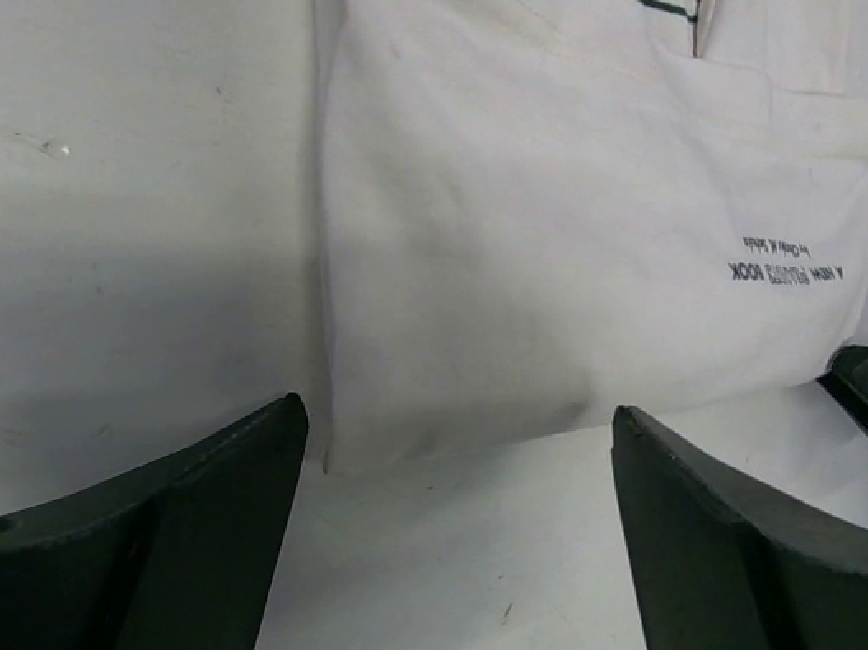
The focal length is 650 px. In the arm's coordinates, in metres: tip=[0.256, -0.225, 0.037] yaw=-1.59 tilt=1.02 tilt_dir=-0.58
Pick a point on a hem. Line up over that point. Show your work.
Hem: pixel (555, 420)
Where the gripper would land: (454, 416)
Gap right in the picture ~ 0.030 m
Gap up in the picture ~ -0.004 m
Picture right, in the arm's axes = (cos(yaw), sin(yaw)) = (cos(-1.59), sin(-1.59)) = (-0.019, -1.000)
Picture up, in the arm's axes = (-sin(yaw), cos(yaw)) = (1.000, -0.019)
Move = gap right * picture right + gap up * picture up = 0.030 * (-0.019, -1.000) + (-0.004) * (1.000, -0.019) = (-0.005, -0.030) m
New position = tip + move = (0.256, -0.225) + (-0.005, -0.030) = (0.251, -0.255) m
Distance to move = sqrt((-0.005)**2 + (-0.030)**2) = 0.030 m
Lined up before the move (within 0.02 m)? 0.030 >= 0.02, so no
